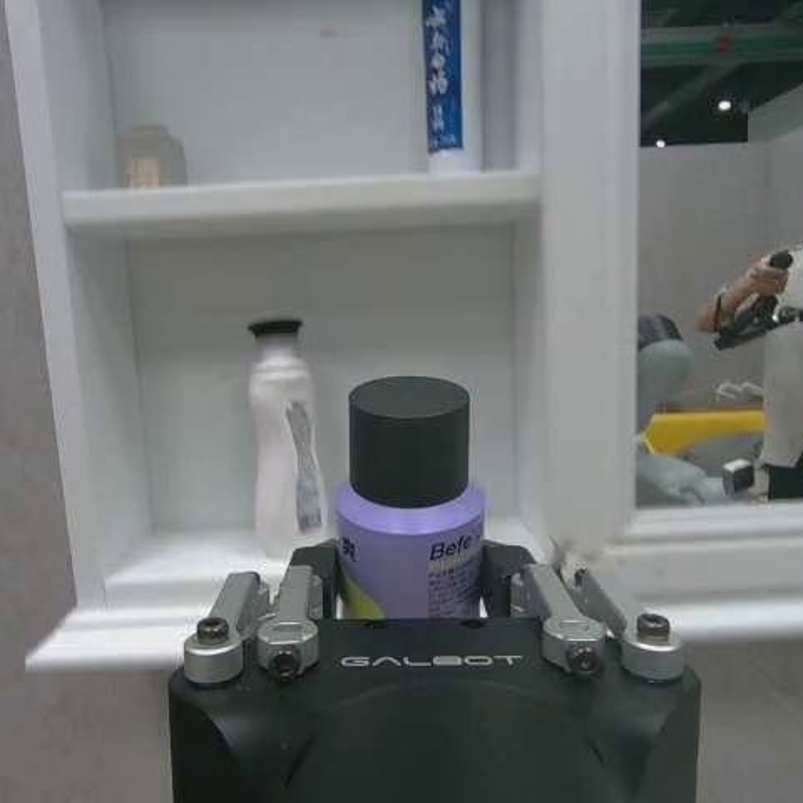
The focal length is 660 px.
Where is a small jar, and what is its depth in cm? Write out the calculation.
Position in the image: (149, 156)
Endpoints: (123, 158), (183, 154)
Size in the image = √((183 − 123)² + (158 − 154)²) = 60 px
True size ≈ 3.6 cm
Distance from the camera = focal length × true size / size in the image = 660 × 3.6 / 60 = 39.6 cm
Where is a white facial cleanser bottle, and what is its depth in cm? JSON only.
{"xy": [285, 440], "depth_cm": 39.8}
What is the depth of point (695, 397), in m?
0.41
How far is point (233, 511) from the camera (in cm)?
46.9
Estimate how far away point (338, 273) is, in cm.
44.8
